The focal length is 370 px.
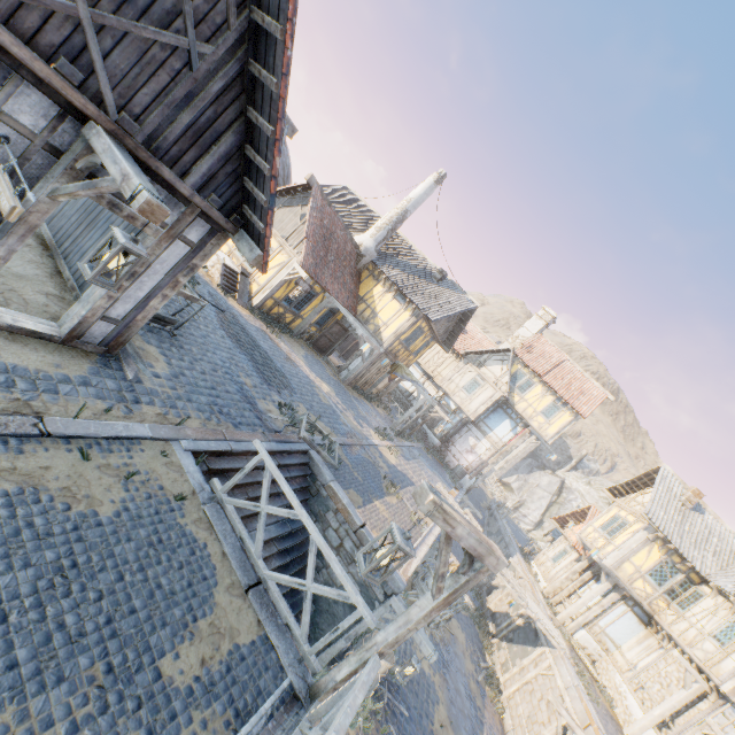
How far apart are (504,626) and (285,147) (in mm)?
29840

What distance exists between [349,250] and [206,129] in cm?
1600

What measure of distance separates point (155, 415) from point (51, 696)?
388 cm

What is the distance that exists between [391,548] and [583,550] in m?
23.7

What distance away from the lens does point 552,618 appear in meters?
19.0

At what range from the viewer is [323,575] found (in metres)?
9.40

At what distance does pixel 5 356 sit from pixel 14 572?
285 centimetres

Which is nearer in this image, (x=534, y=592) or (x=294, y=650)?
(x=294, y=650)

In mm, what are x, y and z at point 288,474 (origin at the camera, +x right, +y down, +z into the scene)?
(-1922, 2623, 8977)

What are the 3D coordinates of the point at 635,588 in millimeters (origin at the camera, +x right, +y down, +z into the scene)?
(13146, 10838, 18016)

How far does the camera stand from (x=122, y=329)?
6035 millimetres

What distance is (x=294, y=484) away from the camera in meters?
9.28

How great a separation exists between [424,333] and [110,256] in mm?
20060

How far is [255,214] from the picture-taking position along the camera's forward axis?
5316 mm

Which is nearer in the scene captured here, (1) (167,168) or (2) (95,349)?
(1) (167,168)

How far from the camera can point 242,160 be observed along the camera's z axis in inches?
195

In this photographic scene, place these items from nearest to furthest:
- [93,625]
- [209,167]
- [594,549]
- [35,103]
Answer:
[93,625] → [35,103] → [209,167] → [594,549]

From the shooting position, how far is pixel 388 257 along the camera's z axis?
72.7 feet

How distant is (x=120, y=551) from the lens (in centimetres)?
402

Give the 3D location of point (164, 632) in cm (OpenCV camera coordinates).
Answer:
(-209, 273, 379)

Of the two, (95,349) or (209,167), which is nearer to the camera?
(209,167)

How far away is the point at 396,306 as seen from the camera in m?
20.8

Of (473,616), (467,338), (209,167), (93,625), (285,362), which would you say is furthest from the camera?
(467,338)
